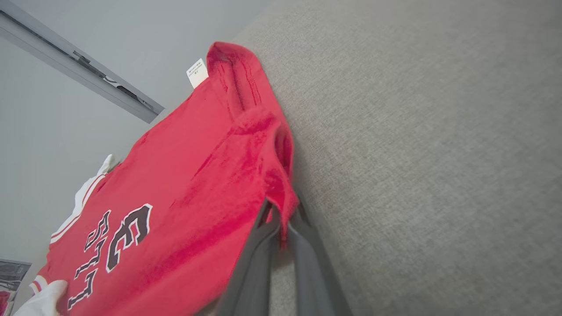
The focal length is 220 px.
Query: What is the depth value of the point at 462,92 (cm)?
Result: 9.1 centimeters
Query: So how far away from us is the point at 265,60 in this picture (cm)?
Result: 19.8 centimeters
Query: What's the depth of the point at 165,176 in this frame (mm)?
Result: 191 millimeters
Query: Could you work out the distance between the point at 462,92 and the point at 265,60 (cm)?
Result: 15.7 centimeters
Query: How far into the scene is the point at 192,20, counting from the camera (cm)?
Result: 49.1 centimeters
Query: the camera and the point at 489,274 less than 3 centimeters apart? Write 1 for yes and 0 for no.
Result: 0
